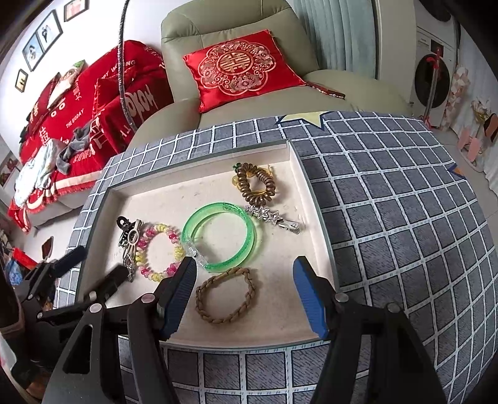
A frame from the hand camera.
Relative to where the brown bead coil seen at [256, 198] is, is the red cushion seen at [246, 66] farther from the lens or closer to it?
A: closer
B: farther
B
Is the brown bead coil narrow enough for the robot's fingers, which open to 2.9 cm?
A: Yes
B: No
B
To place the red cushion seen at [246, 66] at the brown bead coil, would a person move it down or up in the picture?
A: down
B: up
A
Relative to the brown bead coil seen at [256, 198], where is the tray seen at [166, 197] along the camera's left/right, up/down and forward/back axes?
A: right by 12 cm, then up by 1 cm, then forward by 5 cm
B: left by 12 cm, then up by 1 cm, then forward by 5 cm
B
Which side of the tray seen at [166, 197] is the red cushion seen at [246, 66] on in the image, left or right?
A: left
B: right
B
